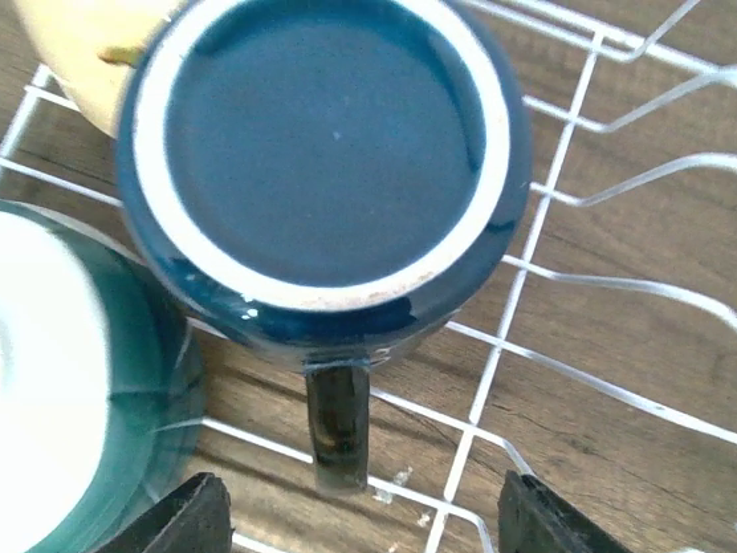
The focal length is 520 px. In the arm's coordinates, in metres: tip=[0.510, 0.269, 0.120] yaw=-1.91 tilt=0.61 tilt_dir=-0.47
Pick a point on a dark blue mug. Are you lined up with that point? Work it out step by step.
Dark blue mug: at (322, 155)
Where the gripper would land if it went straight down: (351, 478)
Offset right in the image ≈ -0.009 m
Offset up in the image ≈ 0.065 m
Image right, in the arm's axes = (cos(yaw), sin(yaw)) = (cos(-1.91), sin(-1.91)) = (-0.333, -0.943)
Image up, in the arm's axes = (-sin(yaw), cos(yaw)) = (0.943, -0.333)
Move = offset right × image right + offset up × image up = -0.009 × (-0.333, -0.943) + 0.065 × (0.943, -0.333) = (0.064, -0.013) m
Goal = tip + move = (0.510, 0.269) + (0.064, -0.013) = (0.574, 0.256) m
Length of the move = √(0.064² + (-0.013)²) = 0.065 m
Lined up (within 0.02 m)? 0.065 ≥ 0.02, so no
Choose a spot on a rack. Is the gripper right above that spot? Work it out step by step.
Rack: at (602, 40)
Where the gripper would land if it went straight down: (351, 478)
Offset right in the image ≈ 0.110 m
Offset up in the image ≈ 0.172 m
Image right, in the arm's axes = (cos(yaw), sin(yaw)) = (cos(-1.91), sin(-1.91)) = (-0.333, -0.943)
Image up, in the arm's axes = (-sin(yaw), cos(yaw)) = (0.943, -0.333)
Move = offset right × image right + offset up × image up = 0.110 × (-0.333, -0.943) + 0.172 × (0.943, -0.333) = (0.126, -0.161) m
Goal = tip + move = (0.510, 0.269) + (0.126, -0.161) = (0.636, 0.108) m
Length of the move = √(0.126² + (-0.161)²) = 0.204 m
Lined up (within 0.02 m)? 0.204 ≥ 0.02, so no
